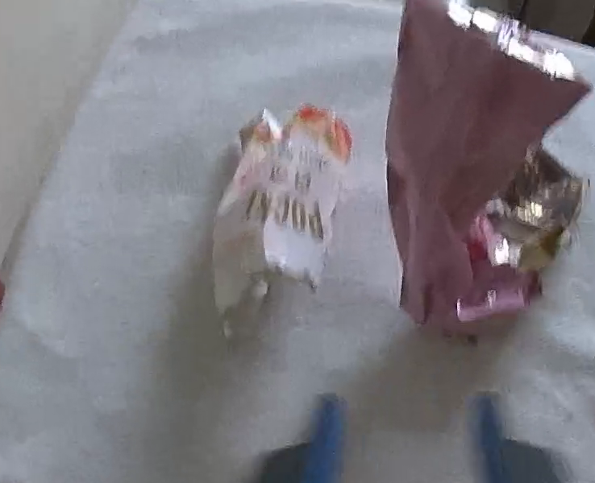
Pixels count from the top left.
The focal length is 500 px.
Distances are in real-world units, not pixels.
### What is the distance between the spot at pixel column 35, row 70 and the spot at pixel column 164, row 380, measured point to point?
0.59 m.

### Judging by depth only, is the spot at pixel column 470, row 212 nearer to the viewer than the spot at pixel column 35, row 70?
Yes.

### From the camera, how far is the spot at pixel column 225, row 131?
0.26 m.

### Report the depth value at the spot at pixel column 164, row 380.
0.20 m.

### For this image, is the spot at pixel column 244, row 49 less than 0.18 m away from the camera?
No.

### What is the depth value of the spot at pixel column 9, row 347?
0.21 m.

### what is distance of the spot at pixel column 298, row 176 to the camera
0.20 m.

